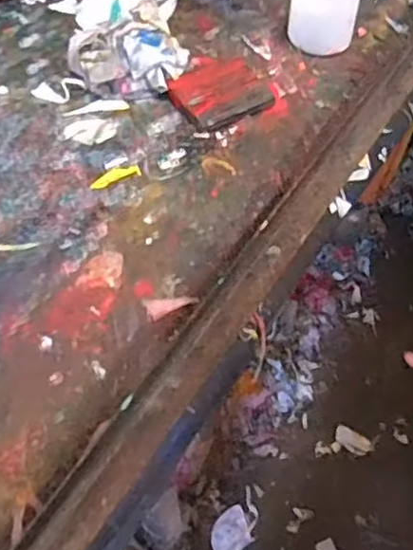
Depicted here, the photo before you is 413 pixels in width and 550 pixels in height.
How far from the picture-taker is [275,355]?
166.1 centimetres

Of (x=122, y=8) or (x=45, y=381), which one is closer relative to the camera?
(x=45, y=381)

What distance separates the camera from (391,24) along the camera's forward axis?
963 mm

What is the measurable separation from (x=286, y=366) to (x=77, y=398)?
3.632ft

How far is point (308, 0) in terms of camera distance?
2.817ft

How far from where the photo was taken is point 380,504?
1499mm

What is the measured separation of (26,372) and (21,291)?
9.5 centimetres

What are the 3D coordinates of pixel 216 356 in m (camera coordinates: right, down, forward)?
(0.011, 0.080, 0.626)

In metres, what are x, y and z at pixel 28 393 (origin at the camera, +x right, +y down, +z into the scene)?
(-0.163, 0.109, 0.600)

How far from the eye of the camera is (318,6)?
33.78 inches

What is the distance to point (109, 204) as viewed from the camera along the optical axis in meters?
0.73

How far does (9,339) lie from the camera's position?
24.94 inches

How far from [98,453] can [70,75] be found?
20.93 inches

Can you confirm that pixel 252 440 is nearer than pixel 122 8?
No

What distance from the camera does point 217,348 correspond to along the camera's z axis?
63.1 cm

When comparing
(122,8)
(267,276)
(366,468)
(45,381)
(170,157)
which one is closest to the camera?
(45,381)

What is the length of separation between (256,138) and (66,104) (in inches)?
10.10

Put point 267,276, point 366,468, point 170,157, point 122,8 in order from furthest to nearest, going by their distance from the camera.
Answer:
point 366,468 → point 122,8 → point 170,157 → point 267,276

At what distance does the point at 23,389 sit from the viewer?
1.975ft

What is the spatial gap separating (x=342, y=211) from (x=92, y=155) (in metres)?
0.36

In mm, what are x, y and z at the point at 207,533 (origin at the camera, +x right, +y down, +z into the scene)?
(4, 579, 1427)

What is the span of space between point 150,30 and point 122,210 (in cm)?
27.8

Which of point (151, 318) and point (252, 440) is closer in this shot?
point (151, 318)
